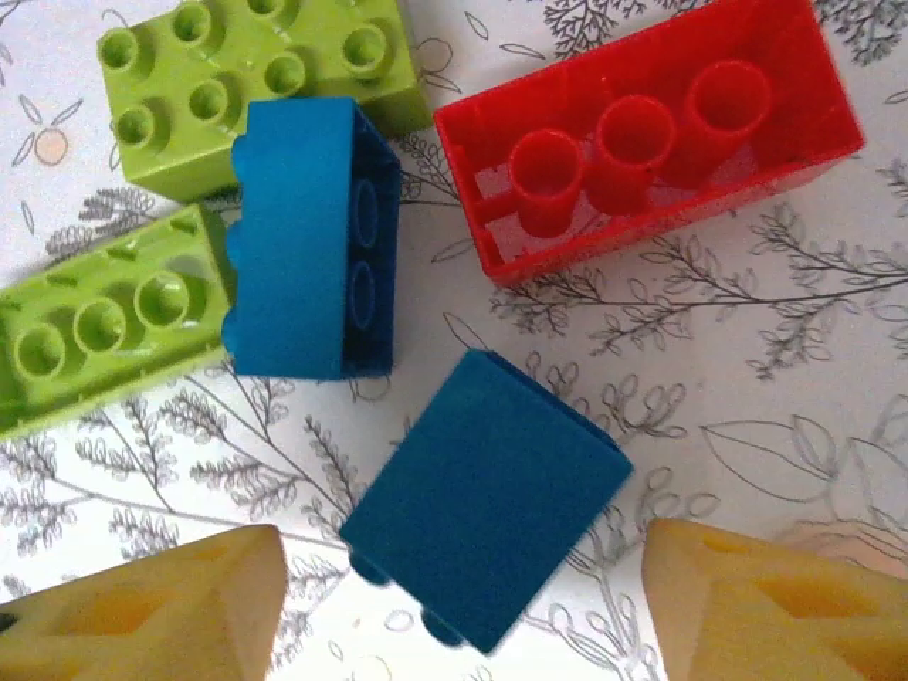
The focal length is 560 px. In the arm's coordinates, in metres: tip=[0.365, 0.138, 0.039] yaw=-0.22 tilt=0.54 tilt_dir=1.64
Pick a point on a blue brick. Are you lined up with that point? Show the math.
Blue brick: pixel (483, 517)
Where the gripper would land: (465, 551)
Error right in the image ≈ 0.005 m
Error up in the image ≈ 0.007 m
Image right, in the arm's axes = (cos(yaw), sin(yaw)) = (cos(-0.22), sin(-0.22)) = (0.976, -0.218)
Image up, in the arm's axes = (-sin(yaw), cos(yaw)) = (0.218, 0.976)
Move = error right × image right + error up × image up = 0.005 × (0.976, -0.218) + 0.007 × (0.218, 0.976) = (0.006, 0.006) m
Target = tip + move = (0.365, 0.138) + (0.006, 0.006) = (0.371, 0.144) m
Length of the move = √(0.006² + 0.006²) = 0.008 m
Lined up (within 0.02 m)? 0.008 < 0.02, so yes
